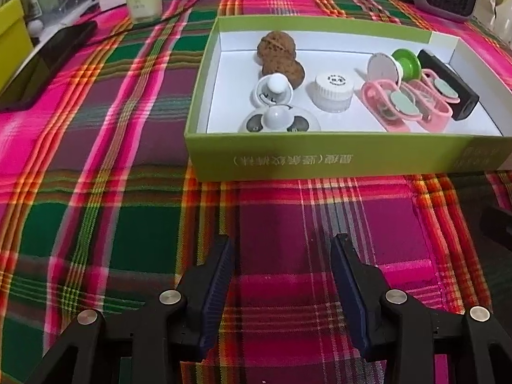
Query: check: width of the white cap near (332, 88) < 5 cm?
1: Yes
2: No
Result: 1
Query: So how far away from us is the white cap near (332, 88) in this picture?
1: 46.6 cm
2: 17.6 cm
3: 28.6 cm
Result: 2
